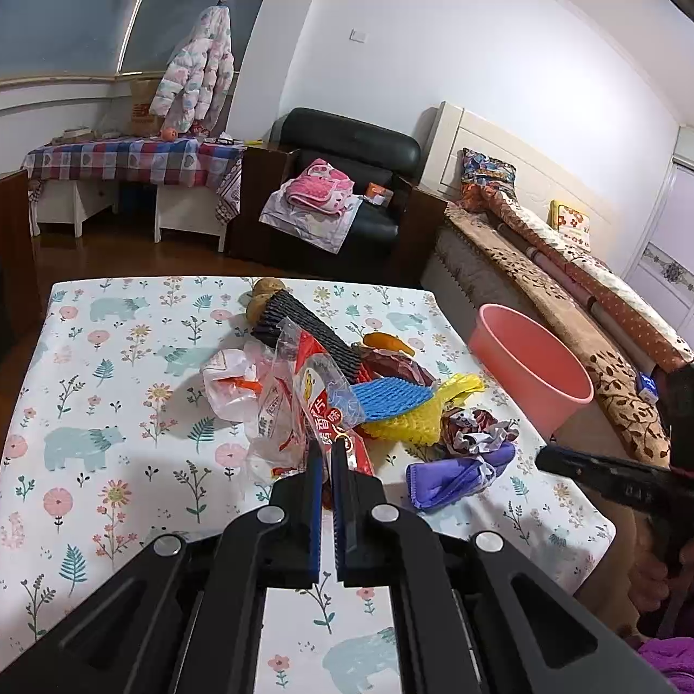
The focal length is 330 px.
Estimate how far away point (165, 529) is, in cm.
16.5
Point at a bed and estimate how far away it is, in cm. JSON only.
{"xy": [601, 325], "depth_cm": 73.7}
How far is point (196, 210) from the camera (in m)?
1.352
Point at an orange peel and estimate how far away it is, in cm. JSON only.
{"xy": [385, 342], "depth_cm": 33.1}
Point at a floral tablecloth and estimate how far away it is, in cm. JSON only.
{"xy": [115, 379], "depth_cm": 23.5}
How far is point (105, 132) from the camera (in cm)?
121.9
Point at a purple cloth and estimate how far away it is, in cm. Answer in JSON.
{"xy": [455, 476], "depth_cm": 22.4}
